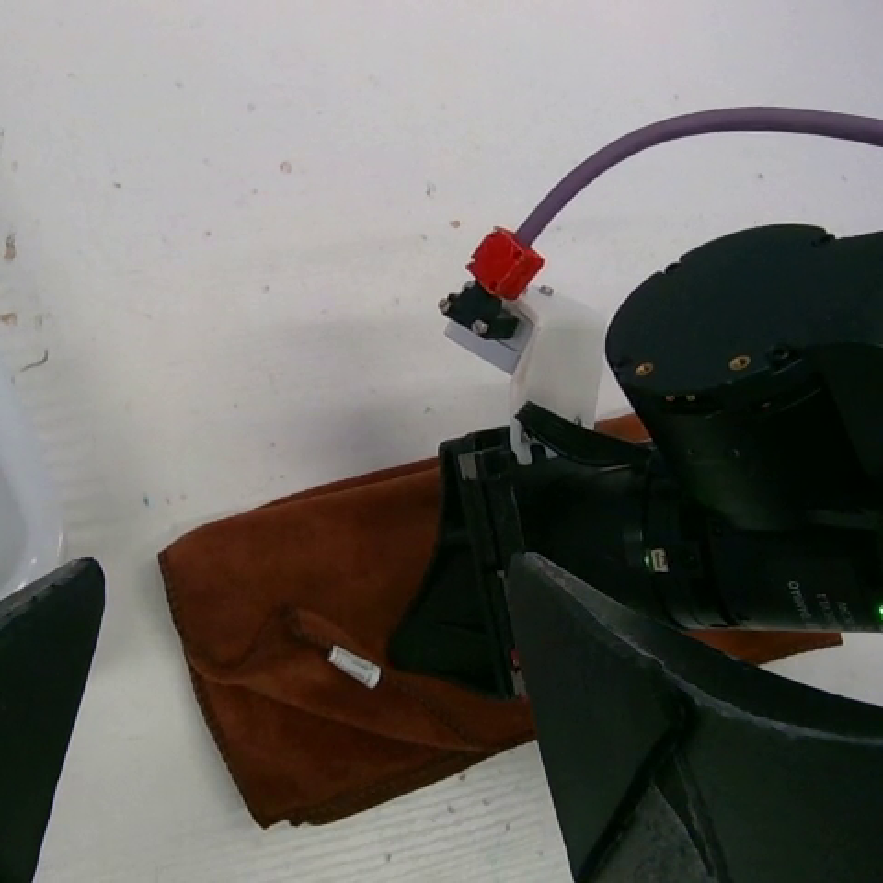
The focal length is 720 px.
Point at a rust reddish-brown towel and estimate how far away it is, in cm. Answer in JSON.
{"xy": [311, 571], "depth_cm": 34.7}
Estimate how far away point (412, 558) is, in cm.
35.8
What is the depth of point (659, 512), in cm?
22.2
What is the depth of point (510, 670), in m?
0.259
